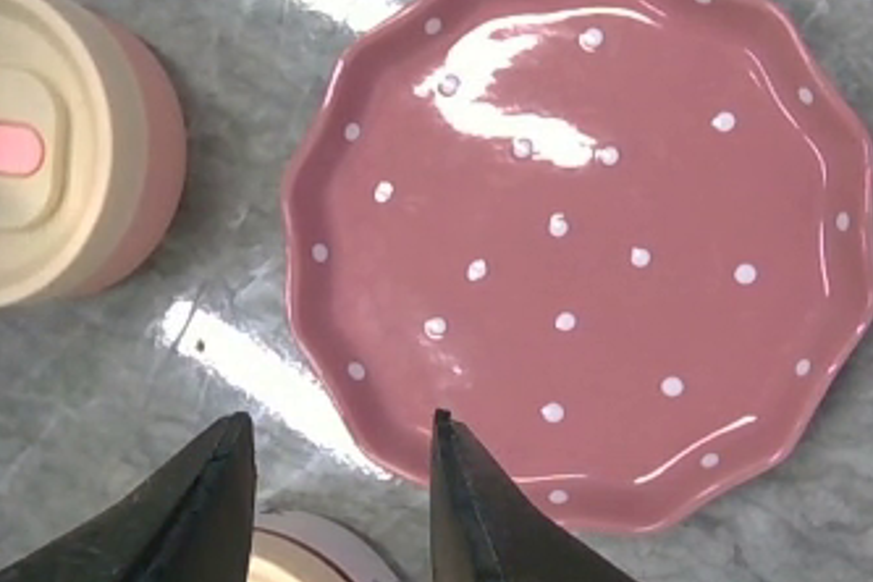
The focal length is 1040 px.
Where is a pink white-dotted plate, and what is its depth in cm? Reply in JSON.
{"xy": [578, 187], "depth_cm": 35.1}
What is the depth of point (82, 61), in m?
0.342
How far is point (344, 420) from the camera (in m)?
0.366
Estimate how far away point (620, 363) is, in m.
0.350
